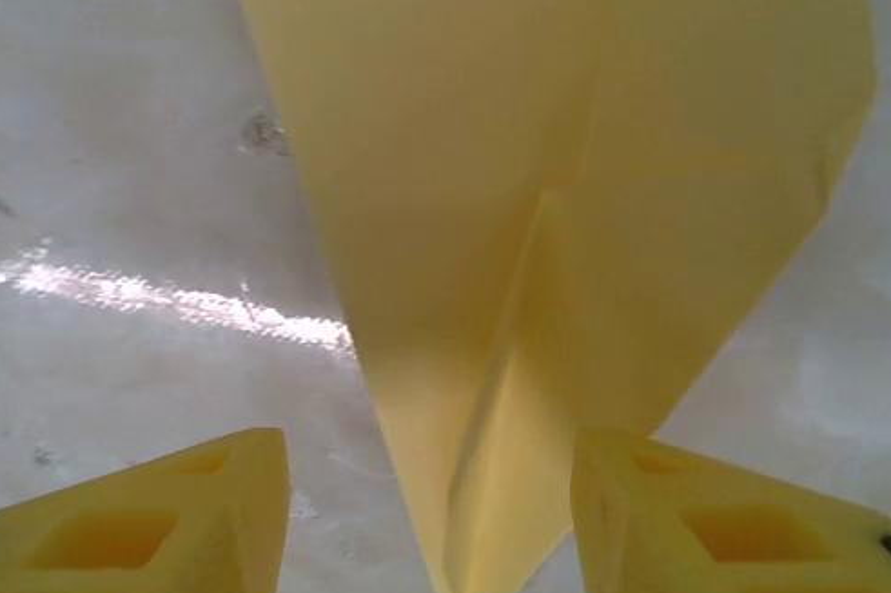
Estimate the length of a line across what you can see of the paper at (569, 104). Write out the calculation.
Actual size ≈ 9.5 cm
Opposite edges: (304, 191), (865, 8)
Apparent size = √((865 - 304)² + (191 - 8)²) = 590 px
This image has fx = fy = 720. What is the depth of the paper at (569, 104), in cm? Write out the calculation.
Distance = focal length × actual size / apparent size = 720 × 9.5 / 590 = 11.6 cm
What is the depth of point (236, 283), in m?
0.125
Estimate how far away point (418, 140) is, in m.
0.118
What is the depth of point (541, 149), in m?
0.118
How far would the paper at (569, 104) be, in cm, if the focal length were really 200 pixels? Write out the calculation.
Distance = focal length × actual size / apparent size = 200 × 9.5 / 590 = 3.2 cm
